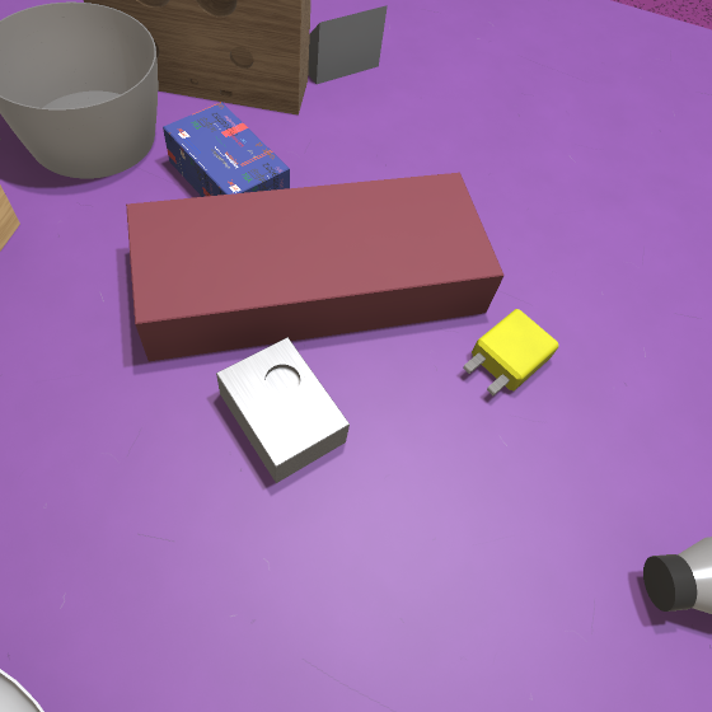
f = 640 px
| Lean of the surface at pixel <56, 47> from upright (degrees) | 10 |
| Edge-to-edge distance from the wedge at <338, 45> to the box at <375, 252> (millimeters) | 173 |
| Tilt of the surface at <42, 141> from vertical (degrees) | 10 |
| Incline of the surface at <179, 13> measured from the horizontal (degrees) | 90 |
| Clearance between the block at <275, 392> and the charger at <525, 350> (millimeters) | 97 |
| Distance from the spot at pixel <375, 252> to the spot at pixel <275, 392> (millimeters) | 119 |
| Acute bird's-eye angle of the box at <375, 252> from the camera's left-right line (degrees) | 13 |
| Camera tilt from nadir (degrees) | 31 |
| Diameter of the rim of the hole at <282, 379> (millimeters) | 22 |
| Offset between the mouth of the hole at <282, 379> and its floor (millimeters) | 4 |
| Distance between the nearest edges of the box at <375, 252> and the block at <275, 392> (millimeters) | 13 |
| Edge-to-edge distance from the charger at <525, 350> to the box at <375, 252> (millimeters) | 16 |
